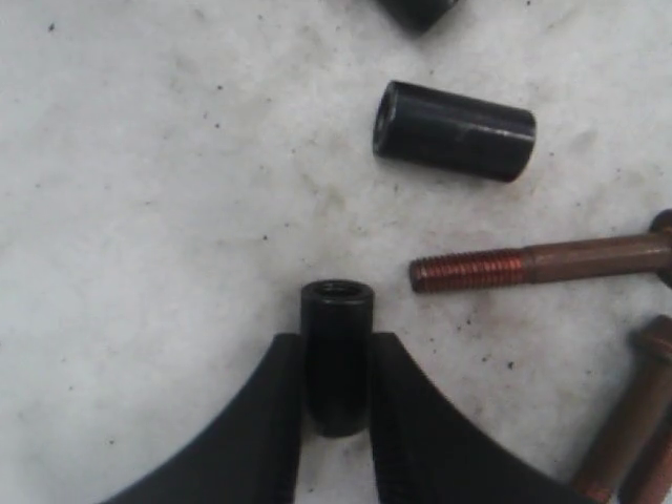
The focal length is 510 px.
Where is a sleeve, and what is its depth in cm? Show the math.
Location: (337, 310)
Opposite edges: (337, 279), (337, 437)
Span in pixels = 437 - 279 = 158 px
Actual span: about 3.6 cm
Depth = focal length * actual span / span in pixels = 510 * 3.6 / 158 = 11.6 cm
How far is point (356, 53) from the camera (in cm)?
12.4
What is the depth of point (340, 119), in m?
0.126
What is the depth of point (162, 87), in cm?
12.1
